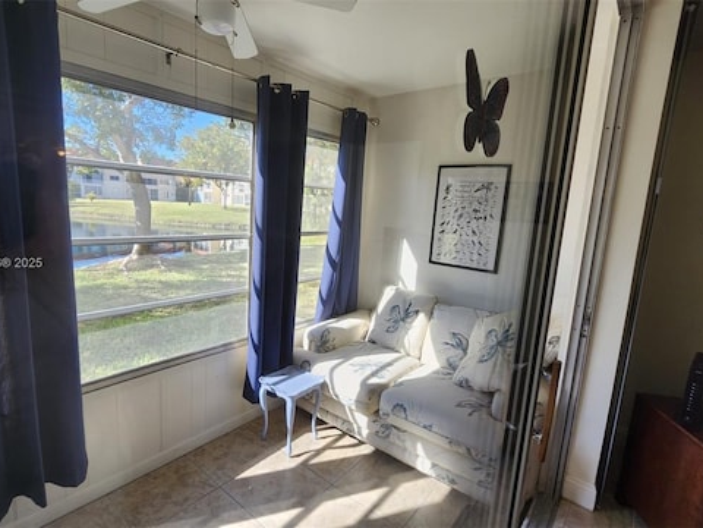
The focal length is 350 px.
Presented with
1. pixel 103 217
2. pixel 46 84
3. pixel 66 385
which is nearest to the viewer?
pixel 46 84

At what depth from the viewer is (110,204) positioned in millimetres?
1466

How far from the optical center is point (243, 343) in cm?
210

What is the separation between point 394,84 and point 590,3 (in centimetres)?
80

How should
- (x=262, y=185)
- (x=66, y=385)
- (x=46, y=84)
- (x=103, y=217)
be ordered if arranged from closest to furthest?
(x=46, y=84), (x=66, y=385), (x=103, y=217), (x=262, y=185)

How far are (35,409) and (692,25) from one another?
2.84 meters

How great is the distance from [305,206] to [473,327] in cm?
116

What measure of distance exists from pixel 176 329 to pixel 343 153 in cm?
128

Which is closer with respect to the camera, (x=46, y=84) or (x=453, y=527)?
(x=46, y=84)

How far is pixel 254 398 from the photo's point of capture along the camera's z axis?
2052mm

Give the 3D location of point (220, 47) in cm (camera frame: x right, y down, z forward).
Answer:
(-66, -107, 170)

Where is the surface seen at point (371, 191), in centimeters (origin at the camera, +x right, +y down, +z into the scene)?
(9, -36, 178)

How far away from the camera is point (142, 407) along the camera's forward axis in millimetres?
1635

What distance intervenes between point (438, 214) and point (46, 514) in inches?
79.4

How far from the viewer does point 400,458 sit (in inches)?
71.1

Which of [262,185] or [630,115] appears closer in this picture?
[630,115]

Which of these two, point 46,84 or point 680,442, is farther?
point 680,442

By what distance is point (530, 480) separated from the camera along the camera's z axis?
4.72ft

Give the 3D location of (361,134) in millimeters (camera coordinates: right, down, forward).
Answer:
(37, -642, 1760)

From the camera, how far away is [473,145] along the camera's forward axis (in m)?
1.22

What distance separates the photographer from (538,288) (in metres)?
1.01

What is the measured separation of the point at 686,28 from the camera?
4.89 ft

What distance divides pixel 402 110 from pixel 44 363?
1.69 m
